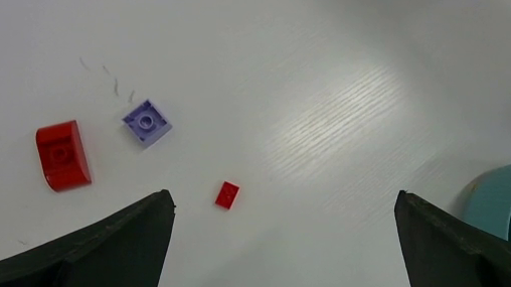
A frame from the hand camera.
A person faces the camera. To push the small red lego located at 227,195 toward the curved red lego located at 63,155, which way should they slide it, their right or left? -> right
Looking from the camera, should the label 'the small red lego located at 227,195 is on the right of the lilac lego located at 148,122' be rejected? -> no
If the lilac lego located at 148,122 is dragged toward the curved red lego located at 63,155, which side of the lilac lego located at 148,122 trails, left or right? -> right
